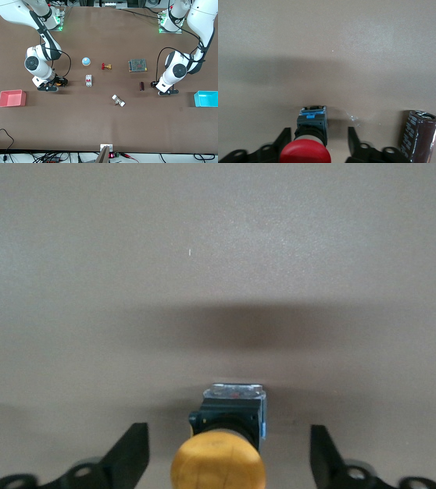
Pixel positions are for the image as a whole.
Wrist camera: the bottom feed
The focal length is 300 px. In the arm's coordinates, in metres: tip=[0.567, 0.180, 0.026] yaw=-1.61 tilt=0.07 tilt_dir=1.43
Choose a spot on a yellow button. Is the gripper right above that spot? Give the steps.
Yellow button: pixel (217, 473)
Where the gripper would land: (232, 434)
Error right in the picture ~ 0.001 m
Error up in the picture ~ 0.006 m (as if seen from straight overhead; perspective puts the point's pixel below the landing spot)
Picture right, in the arm's axes = (cos(yaw), sin(yaw)) = (cos(-1.61), sin(-1.61)) = (-0.039, -0.999)
Picture up, in the arm's axes = (-sin(yaw), cos(yaw)) = (0.999, -0.039)
Move = error right * picture right + error up * picture up = 0.001 * (-0.039, -0.999) + 0.006 * (0.999, -0.039) = (0.006, -0.001) m
Goal = tip + move = (0.567, 0.180) + (0.006, -0.001) = (0.573, 0.179) m
Distance to move = sqrt(0.006**2 + (-0.001)**2) = 0.006 m
Lined up (within 0.02 m)? 0.006 < 0.02, so yes
